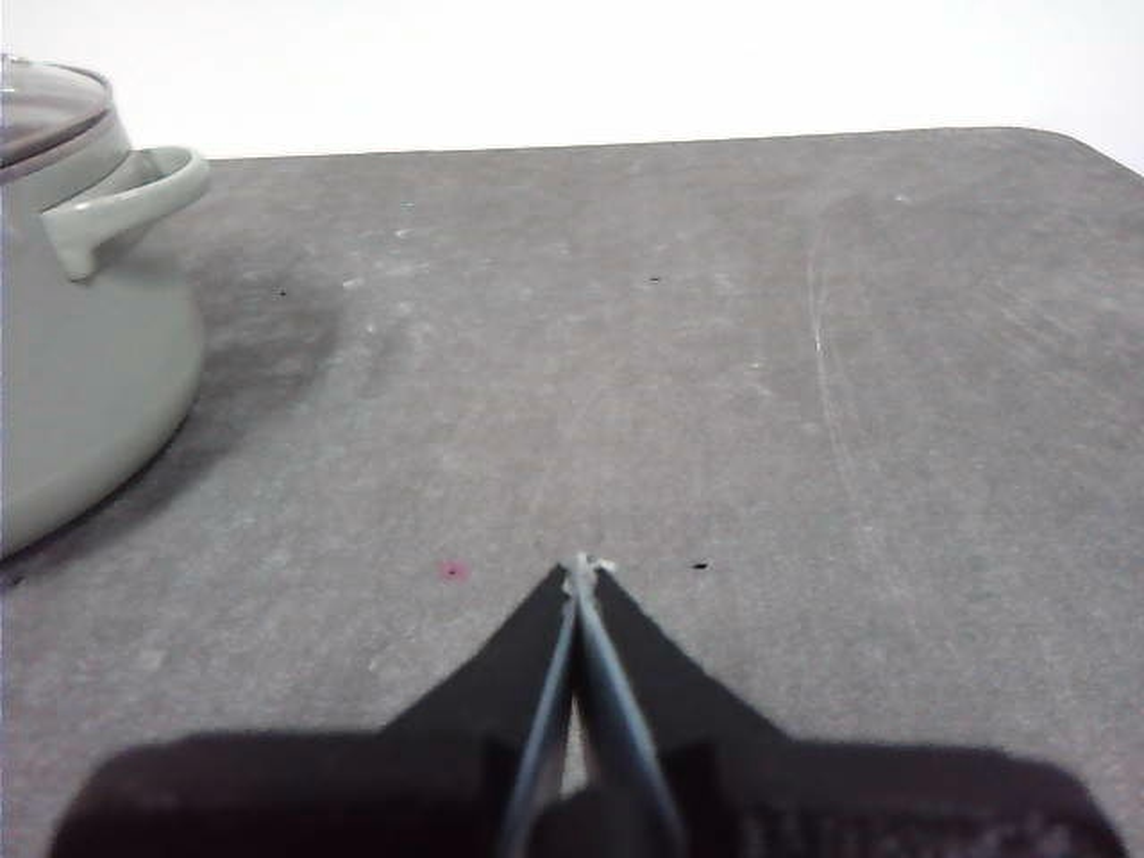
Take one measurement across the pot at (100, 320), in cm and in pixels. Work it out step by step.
Physical span ≈ 15.6 cm
Opposite edges: (104, 81), (104, 496)
Span in the image = 496 - 81 = 415 px
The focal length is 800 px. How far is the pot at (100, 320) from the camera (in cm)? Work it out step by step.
Depth = focal length × physical span / span in the image = 800 × 15.6 / 415 = 30.1 cm
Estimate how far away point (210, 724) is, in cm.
24.3
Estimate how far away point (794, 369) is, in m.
0.40
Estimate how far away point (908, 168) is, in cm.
63.7
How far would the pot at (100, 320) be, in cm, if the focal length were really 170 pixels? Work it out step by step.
Depth = focal length × physical span / span in the image = 170 × 15.6 / 415 = 6.4 cm
